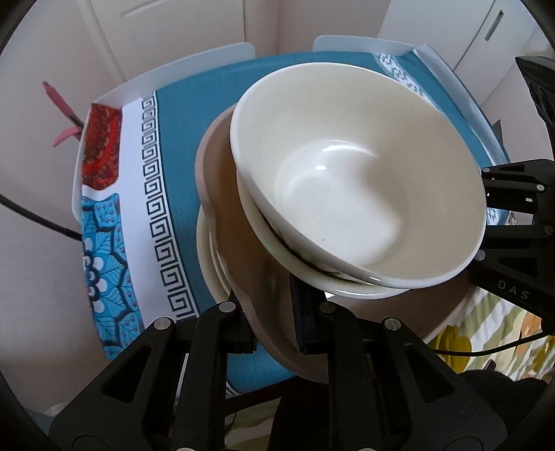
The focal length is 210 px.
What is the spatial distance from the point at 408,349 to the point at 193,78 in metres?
0.375

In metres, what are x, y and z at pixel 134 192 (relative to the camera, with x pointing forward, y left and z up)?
(0.200, 0.165, 0.031)

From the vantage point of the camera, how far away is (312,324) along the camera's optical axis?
0.071m

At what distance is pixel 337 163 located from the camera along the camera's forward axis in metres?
0.132

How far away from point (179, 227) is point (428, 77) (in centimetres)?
50.8

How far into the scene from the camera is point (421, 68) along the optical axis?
0.920 ft

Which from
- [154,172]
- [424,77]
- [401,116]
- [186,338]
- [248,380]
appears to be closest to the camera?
[186,338]

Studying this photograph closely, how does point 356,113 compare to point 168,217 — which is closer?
point 356,113

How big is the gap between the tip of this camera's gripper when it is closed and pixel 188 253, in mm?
102

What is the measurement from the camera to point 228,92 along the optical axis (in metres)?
0.247

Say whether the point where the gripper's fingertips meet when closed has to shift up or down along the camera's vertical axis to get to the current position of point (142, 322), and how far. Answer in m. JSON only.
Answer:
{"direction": "down", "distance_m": 0.068}

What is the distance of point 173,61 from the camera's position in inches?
8.65

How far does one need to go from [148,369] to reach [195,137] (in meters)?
0.239

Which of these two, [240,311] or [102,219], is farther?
[102,219]

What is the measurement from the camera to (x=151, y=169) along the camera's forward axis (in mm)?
209

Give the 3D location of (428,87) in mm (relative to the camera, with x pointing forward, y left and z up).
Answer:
(270, -288, 253)

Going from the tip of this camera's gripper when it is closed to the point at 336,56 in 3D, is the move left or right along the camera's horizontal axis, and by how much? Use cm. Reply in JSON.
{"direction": "right", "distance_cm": 9.9}

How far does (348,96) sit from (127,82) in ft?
1.052

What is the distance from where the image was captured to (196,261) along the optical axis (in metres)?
0.186

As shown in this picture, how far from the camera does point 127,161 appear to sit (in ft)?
0.693

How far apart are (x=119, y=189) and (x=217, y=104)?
0.164 meters

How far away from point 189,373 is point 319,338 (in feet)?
0.148

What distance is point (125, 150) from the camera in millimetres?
216

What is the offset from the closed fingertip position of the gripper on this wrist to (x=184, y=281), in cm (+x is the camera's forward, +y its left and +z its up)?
(4.8, 8.8, -2.3)

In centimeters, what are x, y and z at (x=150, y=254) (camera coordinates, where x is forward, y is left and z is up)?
(18.3, 12.8, -3.5)

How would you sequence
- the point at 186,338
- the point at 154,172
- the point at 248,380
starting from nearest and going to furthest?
the point at 186,338
the point at 248,380
the point at 154,172

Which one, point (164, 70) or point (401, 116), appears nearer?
point (401, 116)
